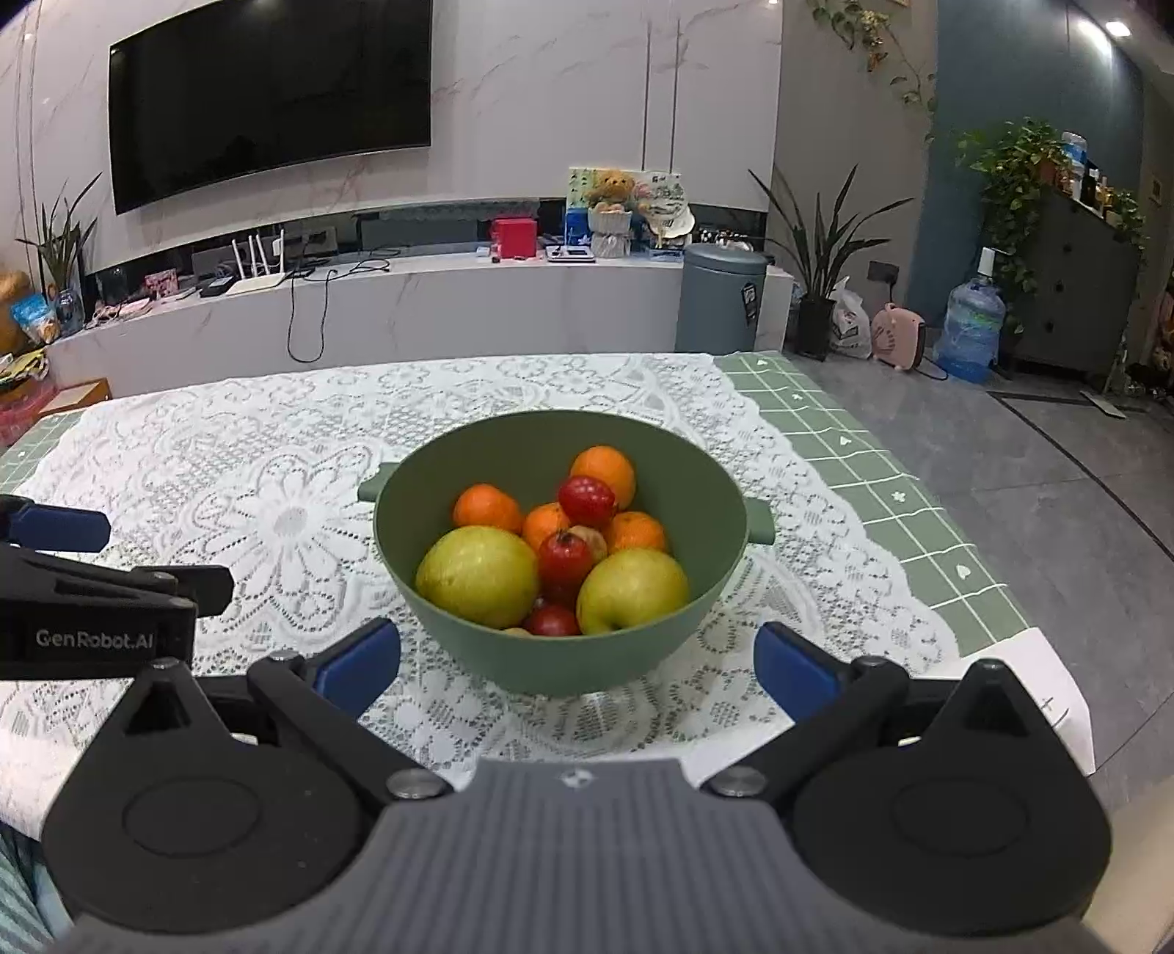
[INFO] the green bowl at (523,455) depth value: 36.8 cm
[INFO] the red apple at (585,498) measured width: 3.6 cm
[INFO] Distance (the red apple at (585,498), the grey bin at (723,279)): 131.8 cm
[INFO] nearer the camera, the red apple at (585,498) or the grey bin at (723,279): The red apple
